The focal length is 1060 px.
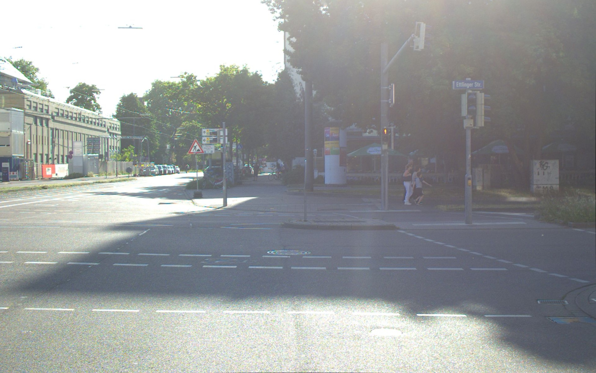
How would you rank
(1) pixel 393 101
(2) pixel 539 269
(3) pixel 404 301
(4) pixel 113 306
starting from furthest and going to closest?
(1) pixel 393 101
(2) pixel 539 269
(3) pixel 404 301
(4) pixel 113 306

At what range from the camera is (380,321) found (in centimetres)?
1099

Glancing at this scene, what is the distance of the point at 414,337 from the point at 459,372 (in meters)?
1.62

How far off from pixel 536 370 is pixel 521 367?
0.32 meters

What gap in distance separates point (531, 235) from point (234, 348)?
47.5ft

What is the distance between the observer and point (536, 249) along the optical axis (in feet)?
64.7

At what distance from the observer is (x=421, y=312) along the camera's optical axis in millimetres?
11756

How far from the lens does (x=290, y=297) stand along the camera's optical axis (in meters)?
12.9

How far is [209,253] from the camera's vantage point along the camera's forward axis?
60.8 feet

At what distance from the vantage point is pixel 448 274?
15.8m

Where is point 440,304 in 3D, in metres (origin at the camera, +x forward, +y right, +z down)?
(12.46, 1.70, 1.42)

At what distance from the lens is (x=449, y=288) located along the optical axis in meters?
14.2

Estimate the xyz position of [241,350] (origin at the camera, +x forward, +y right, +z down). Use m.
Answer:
(9.11, -0.47, 1.42)

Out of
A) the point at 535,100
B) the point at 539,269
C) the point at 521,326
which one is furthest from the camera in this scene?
the point at 535,100

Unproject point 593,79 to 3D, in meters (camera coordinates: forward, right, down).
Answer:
(41.88, 11.71, -4.04)

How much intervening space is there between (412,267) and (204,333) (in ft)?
23.8

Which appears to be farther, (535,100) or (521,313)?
(535,100)

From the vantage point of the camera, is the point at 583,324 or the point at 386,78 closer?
the point at 583,324

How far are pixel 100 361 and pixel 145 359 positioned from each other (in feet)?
1.20

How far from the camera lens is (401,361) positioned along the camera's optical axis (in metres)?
8.83

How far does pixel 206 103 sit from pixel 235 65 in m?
3.55

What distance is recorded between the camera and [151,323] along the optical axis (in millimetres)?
10583
